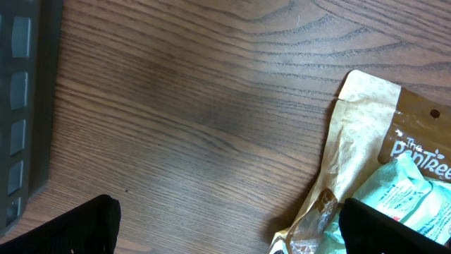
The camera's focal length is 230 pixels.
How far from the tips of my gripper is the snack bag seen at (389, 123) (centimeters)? My estimate: 16.9 centimetres.
